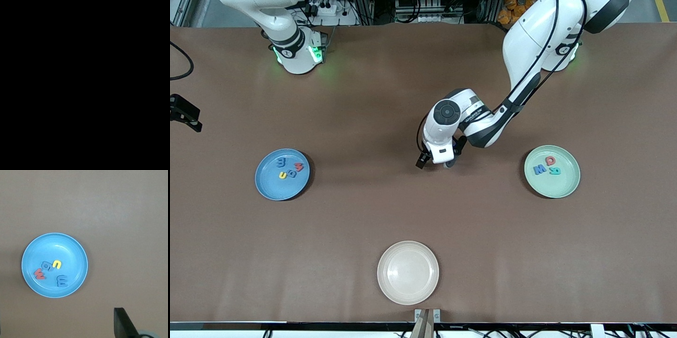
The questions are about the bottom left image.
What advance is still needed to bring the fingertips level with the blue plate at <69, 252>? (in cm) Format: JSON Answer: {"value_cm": 43.4}
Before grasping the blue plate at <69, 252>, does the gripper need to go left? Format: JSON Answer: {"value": false}
